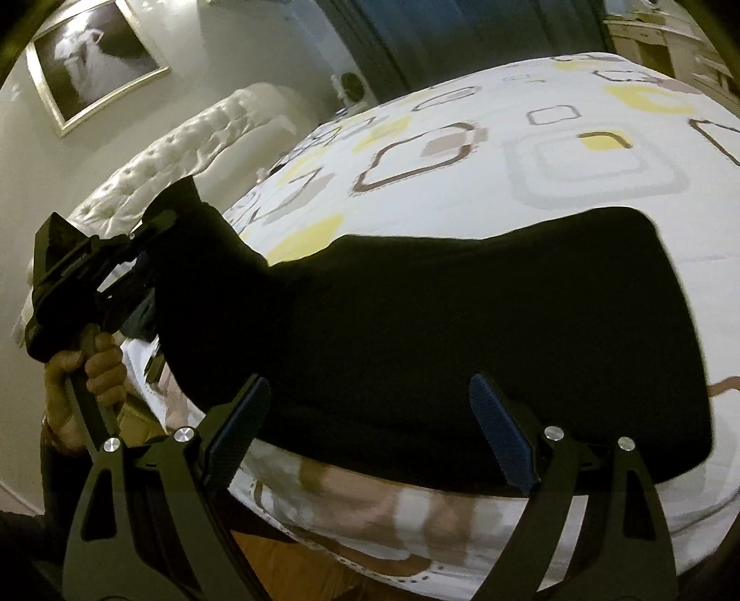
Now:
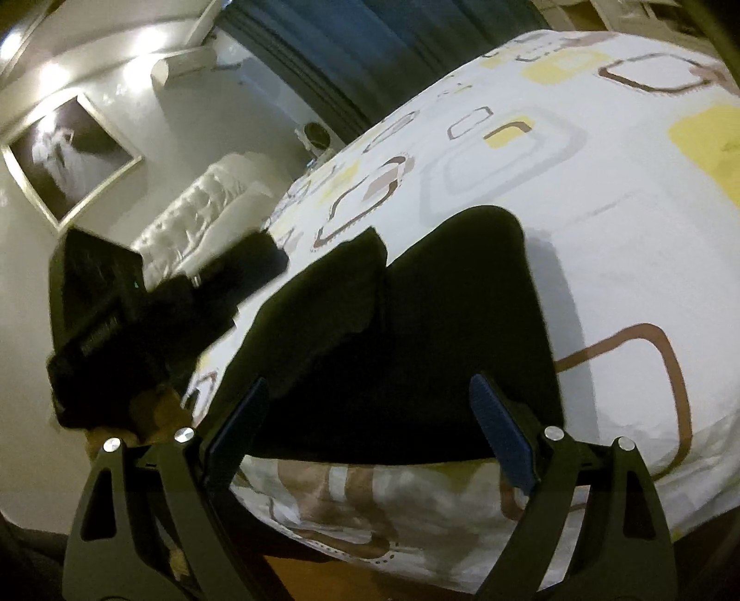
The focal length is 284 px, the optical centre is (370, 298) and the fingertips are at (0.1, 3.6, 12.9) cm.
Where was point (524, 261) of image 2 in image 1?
[678, 282]
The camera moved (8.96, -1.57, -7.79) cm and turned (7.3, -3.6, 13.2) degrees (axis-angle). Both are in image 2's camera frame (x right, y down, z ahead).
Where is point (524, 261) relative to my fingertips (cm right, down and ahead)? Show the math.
Match in image 1: (678, 282)
Lens distortion: too large to triangulate
Estimated depth ≈ 16.3 cm
Right of the camera ≈ 9.9 cm
Down from the camera ≈ -2.3 cm
Offset = (right, down, depth) - fingertips = (9.9, -2.3, 16.3) - (0.1, 3.6, 12.9) = (9.8, -5.9, 3.4) cm
If I closed now, would that point be between the fingertips? no
